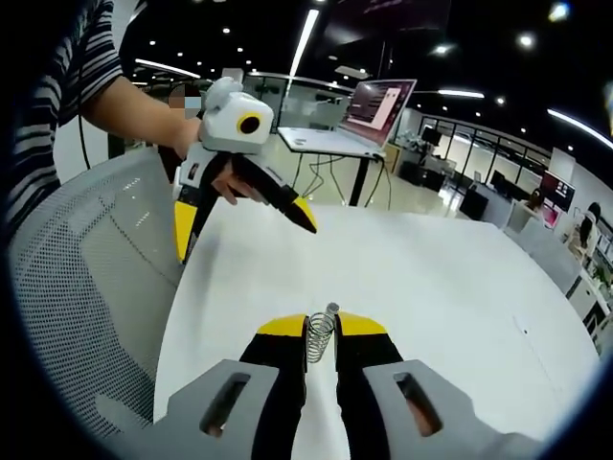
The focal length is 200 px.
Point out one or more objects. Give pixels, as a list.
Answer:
- grey mesh chair [85,269]
- spring [322,336]

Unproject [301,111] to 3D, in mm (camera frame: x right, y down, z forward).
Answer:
(-341, -3002, 4652)

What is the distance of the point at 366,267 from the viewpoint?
1.082ft

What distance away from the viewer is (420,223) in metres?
0.549

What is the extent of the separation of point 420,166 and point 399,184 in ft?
2.409

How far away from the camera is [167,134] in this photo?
0.193 metres

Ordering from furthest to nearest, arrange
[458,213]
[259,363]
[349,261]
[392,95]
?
[458,213] → [392,95] → [349,261] → [259,363]

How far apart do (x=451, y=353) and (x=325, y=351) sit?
0.178m

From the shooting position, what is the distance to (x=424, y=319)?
0.796 feet

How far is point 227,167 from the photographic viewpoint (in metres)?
0.242

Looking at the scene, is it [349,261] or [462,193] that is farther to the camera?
[462,193]

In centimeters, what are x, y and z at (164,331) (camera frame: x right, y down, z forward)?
(-18.0, 12.4, 17.1)

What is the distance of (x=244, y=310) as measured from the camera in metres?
0.218

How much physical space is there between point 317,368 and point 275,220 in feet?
0.984

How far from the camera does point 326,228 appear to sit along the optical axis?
1.385ft

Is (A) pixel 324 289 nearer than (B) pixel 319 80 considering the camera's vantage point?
Yes

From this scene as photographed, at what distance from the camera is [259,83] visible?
13.790 ft

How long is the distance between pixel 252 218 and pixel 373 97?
0.550 meters
